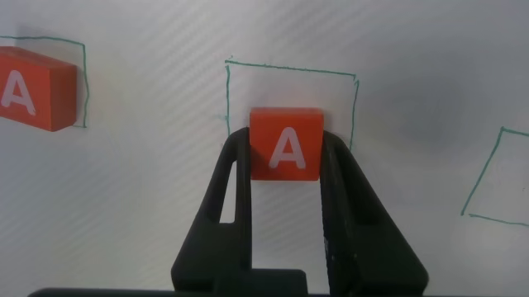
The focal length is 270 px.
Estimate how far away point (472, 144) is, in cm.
11.9
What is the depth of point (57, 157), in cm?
14.2
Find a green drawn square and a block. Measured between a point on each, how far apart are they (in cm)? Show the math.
Green drawn square: at (291, 68), depth ≈ 11.4 cm
Block: at (286, 144), depth ≈ 11.2 cm
Offset across the image ≈ 3.3 cm
Depth offset = 11.4 − 11.2 = 0.2 cm
Total distance = √(offset across the image² + depth offset²) = √(3.3² + 0.2²) = 3.3 cm
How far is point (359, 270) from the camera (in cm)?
6.5
